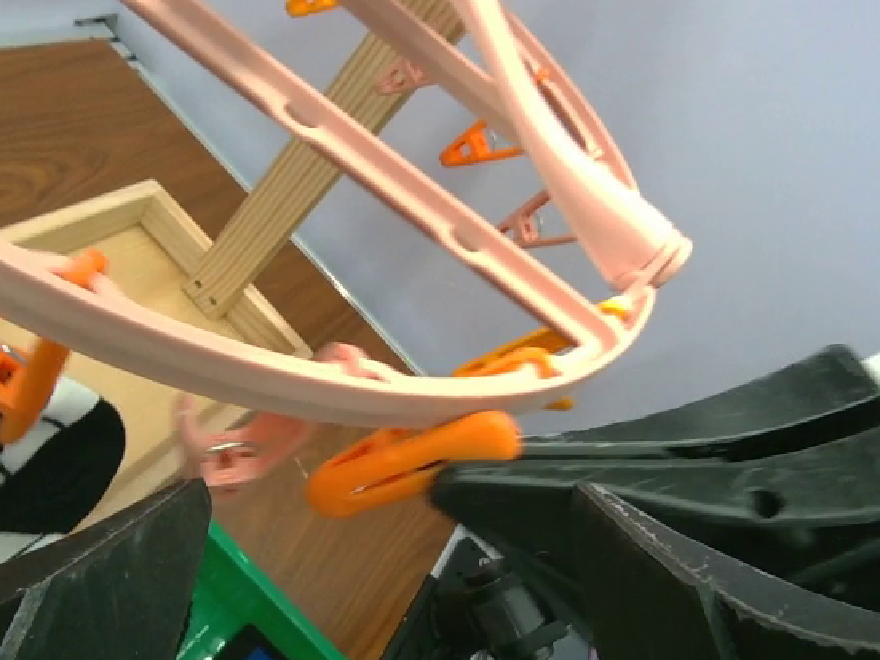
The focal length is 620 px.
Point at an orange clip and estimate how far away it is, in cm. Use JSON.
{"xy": [387, 467], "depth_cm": 15.7}
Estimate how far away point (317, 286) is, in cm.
76.0
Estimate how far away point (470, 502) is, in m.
0.155
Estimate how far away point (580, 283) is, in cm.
69.6
